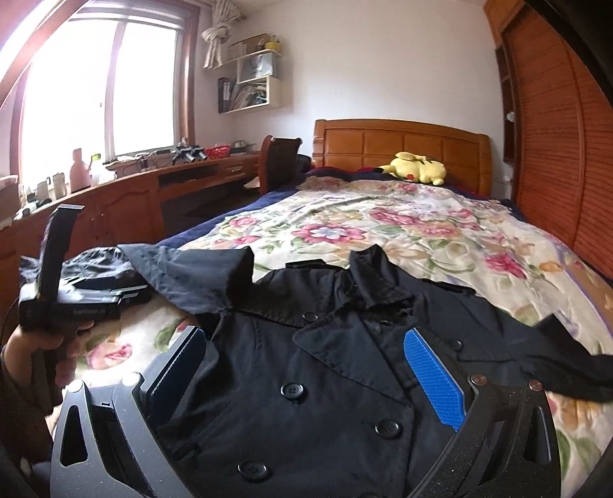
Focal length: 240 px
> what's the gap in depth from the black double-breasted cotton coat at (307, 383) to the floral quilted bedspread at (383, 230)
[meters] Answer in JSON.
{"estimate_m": 0.462}
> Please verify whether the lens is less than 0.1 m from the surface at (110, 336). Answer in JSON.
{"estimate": false}
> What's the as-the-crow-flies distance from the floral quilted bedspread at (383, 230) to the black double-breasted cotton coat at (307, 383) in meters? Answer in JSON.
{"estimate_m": 0.562}
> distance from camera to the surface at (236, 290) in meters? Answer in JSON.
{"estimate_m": 0.346}
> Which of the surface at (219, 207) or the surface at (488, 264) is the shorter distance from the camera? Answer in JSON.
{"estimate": "surface at (488, 264)"}
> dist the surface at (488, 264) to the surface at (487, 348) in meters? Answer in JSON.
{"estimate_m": 0.330}
